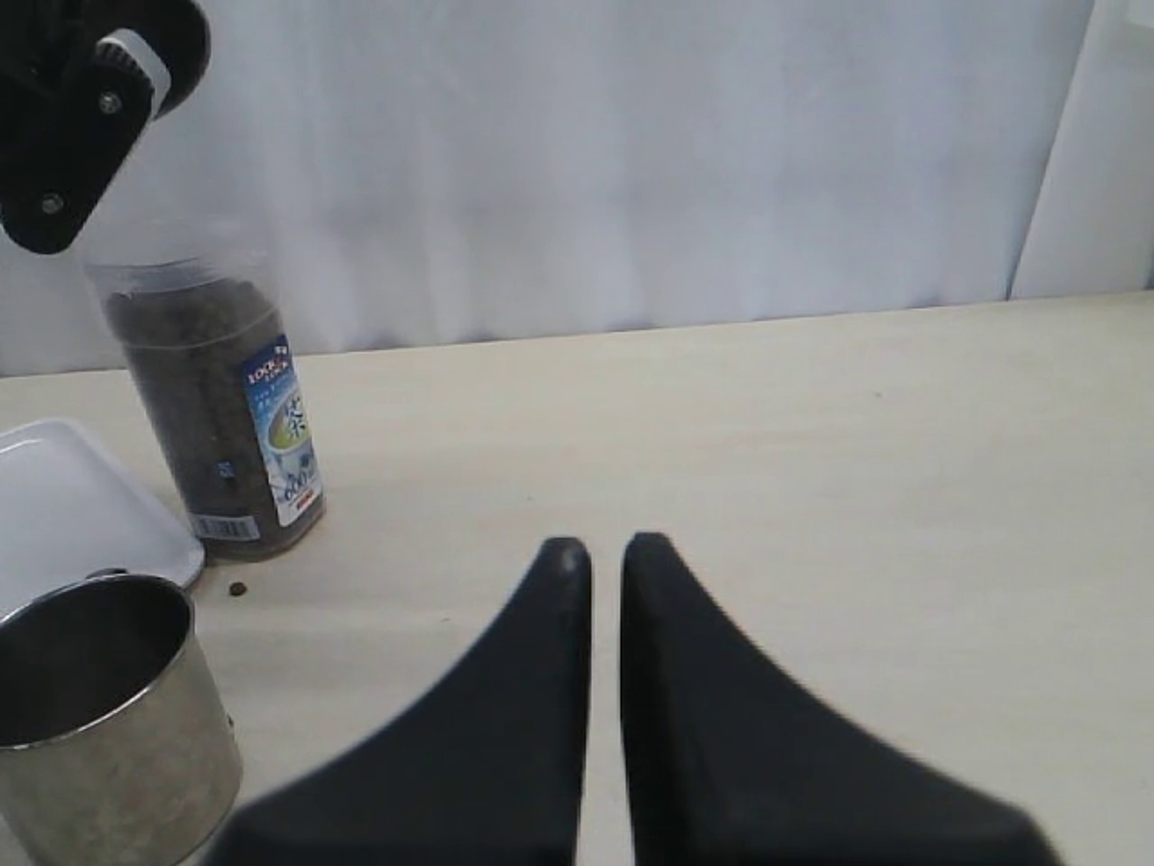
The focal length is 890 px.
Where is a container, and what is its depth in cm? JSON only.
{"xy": [183, 287], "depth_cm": 40.4}
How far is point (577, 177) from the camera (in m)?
0.654
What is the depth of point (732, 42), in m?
0.605
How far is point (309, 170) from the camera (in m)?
0.659
